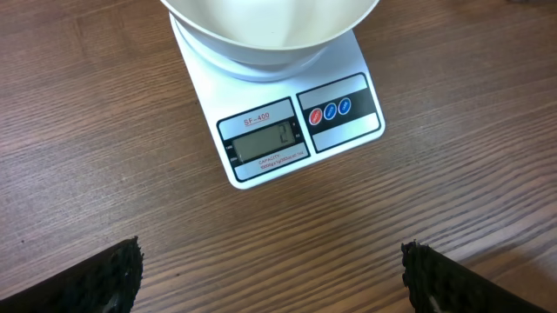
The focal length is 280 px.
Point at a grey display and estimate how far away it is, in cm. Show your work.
Pixel: (271, 138)
Edge pixels: (236, 151), (291, 131)
Apparent size = √((291 − 236)² + (151 − 131)²) = 59 px
Actual size ≈ 5.1 cm
Depth = focal length × actual size ÷ apparent size = 280 × 5.1 ÷ 59 = 24.2 cm
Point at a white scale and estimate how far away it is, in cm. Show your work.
Pixel: (285, 122)
Edge pixels: (201, 104), (359, 46)
Apparent size = √((359 − 201)² + (104 − 46)²) = 168 px
Actual size ≈ 15.0 cm
Depth = focal length × actual size ÷ apparent size = 280 × 15.0 ÷ 168 = 25.0 cm
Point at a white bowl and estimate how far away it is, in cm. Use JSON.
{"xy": [262, 31], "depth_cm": 23.7}
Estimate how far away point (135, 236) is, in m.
0.239
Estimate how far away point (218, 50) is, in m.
0.187
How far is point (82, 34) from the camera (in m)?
0.245
